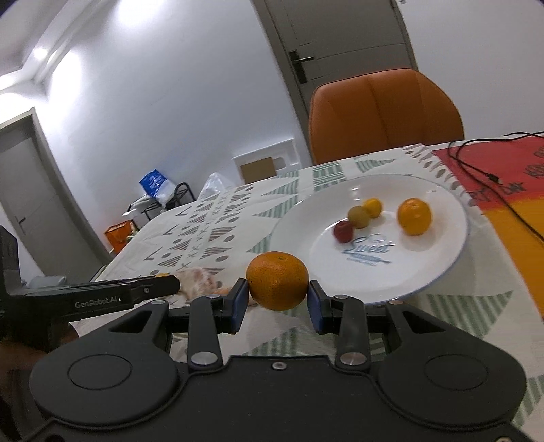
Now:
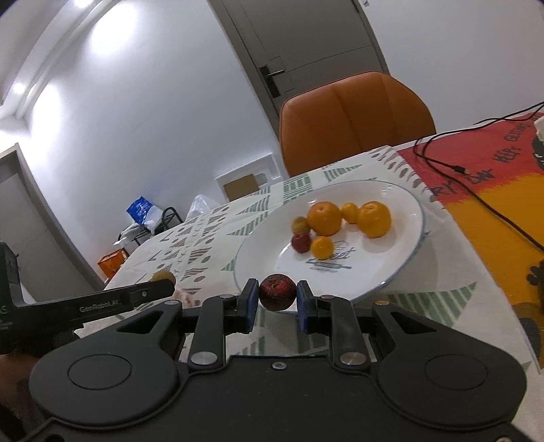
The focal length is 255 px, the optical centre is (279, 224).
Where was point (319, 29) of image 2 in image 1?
[352, 20]
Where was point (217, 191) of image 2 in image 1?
[234, 171]
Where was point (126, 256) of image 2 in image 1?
[135, 228]
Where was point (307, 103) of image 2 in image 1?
[340, 91]
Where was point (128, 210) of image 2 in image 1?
[141, 181]
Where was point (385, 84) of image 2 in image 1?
[419, 82]
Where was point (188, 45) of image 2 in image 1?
[217, 22]
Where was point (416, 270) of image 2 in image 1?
[455, 272]
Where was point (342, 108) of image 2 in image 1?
[374, 101]
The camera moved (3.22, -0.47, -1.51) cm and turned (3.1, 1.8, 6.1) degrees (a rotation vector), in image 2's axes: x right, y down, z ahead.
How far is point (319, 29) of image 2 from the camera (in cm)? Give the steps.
Same point in image 1: (352, 20)
Lens distortion: too large to triangulate
Depth ≈ 124.4 cm
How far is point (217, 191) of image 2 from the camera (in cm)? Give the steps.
Same point in image 1: (234, 171)
Lens distortion: small
Without the rotation = (234, 171) rotated by (-3.1, -1.8, -6.1) degrees = (222, 190)
Shift in x = 222 − 217 = 5 px, too small to triangulate
Depth ≈ 186.5 cm
